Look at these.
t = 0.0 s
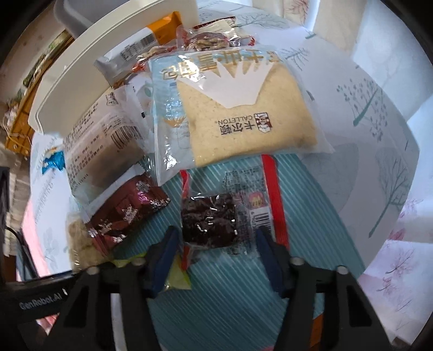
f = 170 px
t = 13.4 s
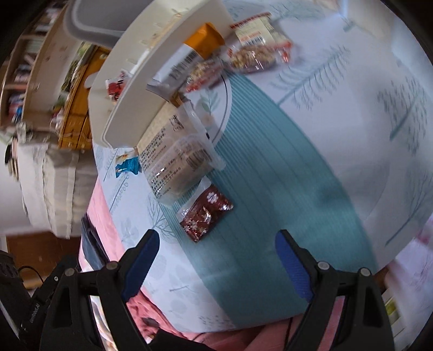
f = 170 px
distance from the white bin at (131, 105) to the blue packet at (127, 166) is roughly 135 mm
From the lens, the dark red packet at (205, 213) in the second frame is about 222 mm away.
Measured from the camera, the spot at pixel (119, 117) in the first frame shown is 134 mm away.
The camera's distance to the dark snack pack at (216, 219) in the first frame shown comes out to 128 mm.
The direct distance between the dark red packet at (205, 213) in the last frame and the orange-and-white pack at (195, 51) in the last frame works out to 229 mm.
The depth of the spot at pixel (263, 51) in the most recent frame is 159 mm.
